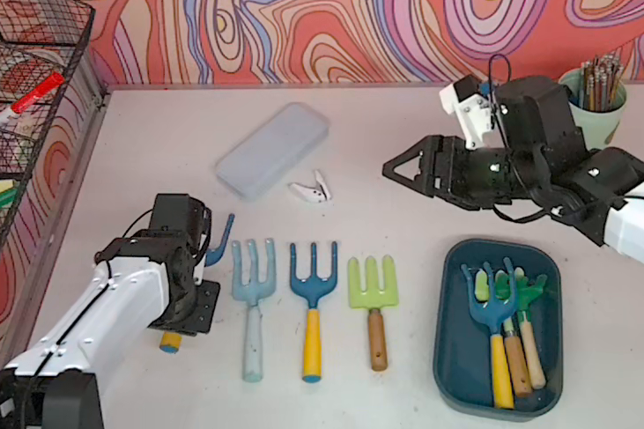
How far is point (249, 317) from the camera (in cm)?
92.2
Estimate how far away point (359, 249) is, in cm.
100.3
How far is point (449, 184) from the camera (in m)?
0.68
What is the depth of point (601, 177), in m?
0.58
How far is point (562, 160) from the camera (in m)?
0.62
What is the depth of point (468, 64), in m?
1.25
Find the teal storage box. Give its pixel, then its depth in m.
(462, 373), 0.870 m
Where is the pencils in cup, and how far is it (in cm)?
(601, 75), 99.5 cm
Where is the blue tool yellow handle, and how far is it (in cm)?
(493, 312), 92.6 cm
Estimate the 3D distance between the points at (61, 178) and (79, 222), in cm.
13.6
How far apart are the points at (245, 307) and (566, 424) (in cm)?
46.6
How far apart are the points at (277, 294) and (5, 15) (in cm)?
59.6
